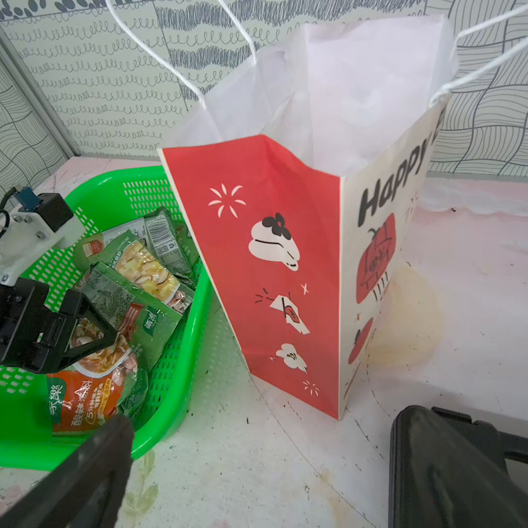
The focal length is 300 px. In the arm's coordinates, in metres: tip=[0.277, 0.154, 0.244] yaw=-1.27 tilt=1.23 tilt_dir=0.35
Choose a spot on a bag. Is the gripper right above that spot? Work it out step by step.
Bag: at (276, 182)
Spot straight below the gripper: (304, 513)
Error right in the picture ≈ 0.005 m, ignoring height (the point only appears left of the landing spot because of the viewpoint)
Error up in the picture ≈ 0.105 m
Picture right, in the arm's axes = (cos(yaw), sin(yaw)) = (cos(-1.27), sin(-1.27)) = (0.296, -0.955)
Picture up, in the arm's axes = (-sin(yaw), cos(yaw)) = (0.955, 0.296)
Move = error right * picture right + error up * picture up = 0.005 * (0.296, -0.955) + 0.105 * (0.955, 0.296) = (0.102, 0.026) m
Goal = tip + move = (0.277, 0.154) + (0.102, 0.026) = (0.379, 0.180) m
Distance to move = sqrt(0.102^2 + 0.026^2) = 0.105 m
Lined up (within 0.02 m)? 0.105 >= 0.02, so no
